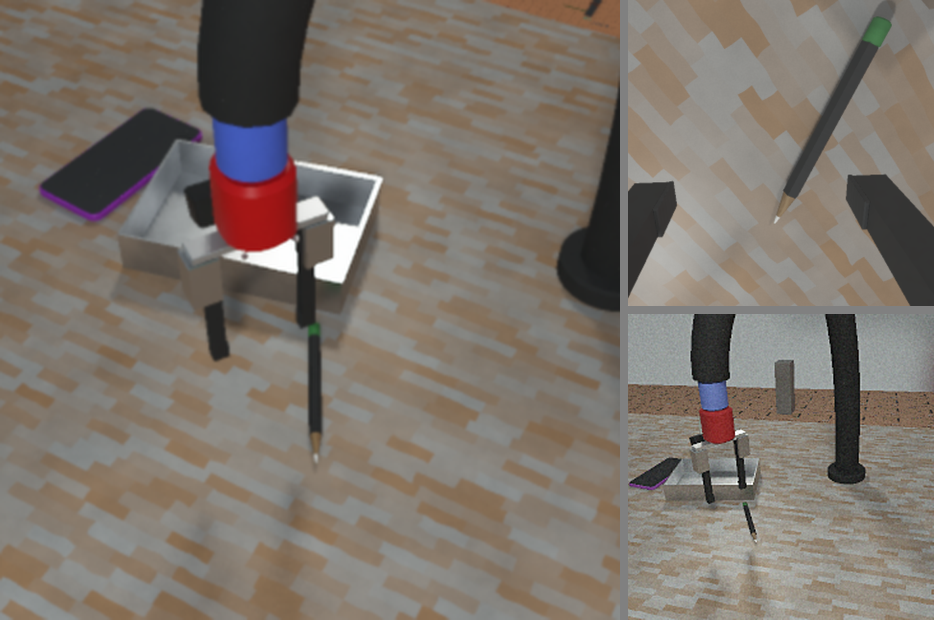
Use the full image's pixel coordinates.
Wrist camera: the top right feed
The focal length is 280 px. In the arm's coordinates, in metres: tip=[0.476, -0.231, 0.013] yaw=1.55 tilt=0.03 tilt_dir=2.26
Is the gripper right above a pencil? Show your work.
Pencil: at (834, 110)
Where the gripper would land: (755, 122)
Offset right in the image ≈ 0.044 m
Offset up in the image ≈ 0.008 m
Image right, in the arm's axes = (cos(yaw), sin(yaw)) = (cos(1.55), sin(1.55)) = (0.021, 1.000)
Image up, in the arm's axes = (-sin(yaw), cos(yaw)) = (-1.000, 0.021)
Move = offset right × image right + offset up × image up = 0.044 × (0.021, 1.000) + 0.008 × (-1.000, 0.021) = (-0.007, 0.044) m
New position = tip + move = (0.476, -0.231) + (-0.007, 0.044) = (0.469, -0.187) m
Length of the move = √((-0.007)² + 0.044²) = 0.045 m
Lined up (within 0.02 m)? 0.045 ≥ 0.02, so no
